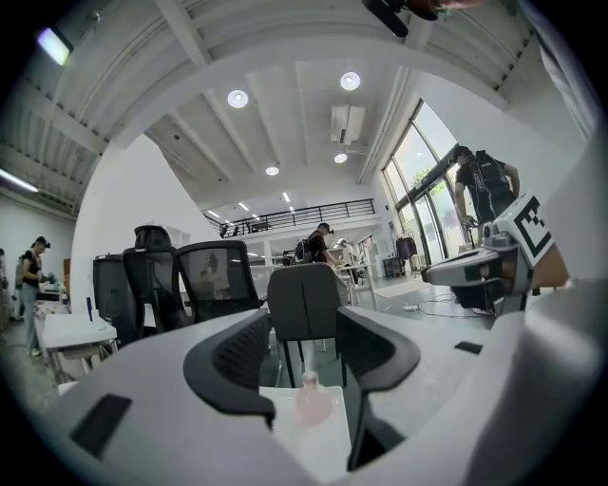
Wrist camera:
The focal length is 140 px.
Operator: camera to pixel column 252, row 174 distance pls
Answer in a sentence.
Robot: It's 6.47 meters away.
Operator: camera to pixel column 319, row 140 distance pls
Answer in a sentence.
Robot: It's 5.15 meters away.
Operator: camera to pixel column 289, row 356 distance pls
Answer in a sentence.
Robot: It's 0.76 meters away.
Operator: camera to pixel column 389, row 228 distance pls
Answer in a sentence.
Robot: It's 5.61 meters away.
Operator: camera to pixel column 206, row 188 distance pls
Answer in a sentence.
Robot: It's 6.23 meters away.
Operator: camera to pixel column 404, row 170 distance pls
Answer in a sentence.
Robot: It's 4.39 meters away.
Operator: depth of pixel column 220, row 155
Tell me briefly.
Robot: 5.09 meters from the camera.
